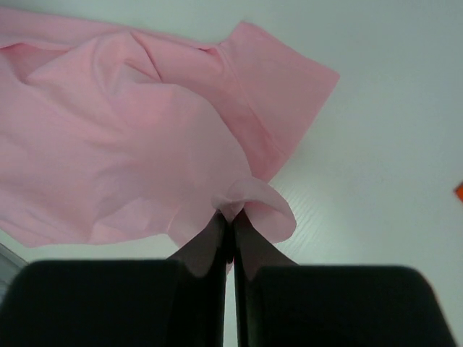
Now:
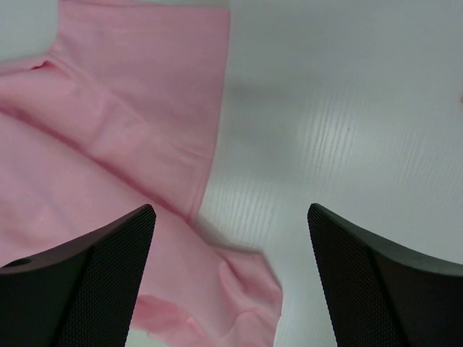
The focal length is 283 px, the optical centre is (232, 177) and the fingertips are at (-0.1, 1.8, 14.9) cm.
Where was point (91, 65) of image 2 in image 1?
[239, 64]
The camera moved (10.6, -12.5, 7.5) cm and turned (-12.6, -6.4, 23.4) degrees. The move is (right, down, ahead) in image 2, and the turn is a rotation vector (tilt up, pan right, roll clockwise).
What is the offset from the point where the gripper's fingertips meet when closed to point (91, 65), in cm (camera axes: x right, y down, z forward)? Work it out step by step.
In image 1: (239, 64)
Lens distortion: small
With the camera's turn undone = (239, 64) rotated by (12.6, 6.4, -23.4) degrees = (208, -14)
Parallax in x = 208 - 91 = 117 px
Pixels from centre = 208 - 232 = -24 px
Depth = (focal length * move right - pixels from centre * move ahead) / parallax = (283 * 10.6 - (-24) * 7.5) / 117 = (2999.8 - (-180)) / 117 = 3179.8 / 117 = 27.2 cm
Right of the camera ~ -13.7 cm
Down from the camera ~ -10.9 cm
From the fingertips = (right, down, depth) - fingertips = (-13.7, -10.9, 27.2) - (-0.1, 1.8, 14.9) = (-13.6, -12.7, 12.3) cm
Between the fingers? no
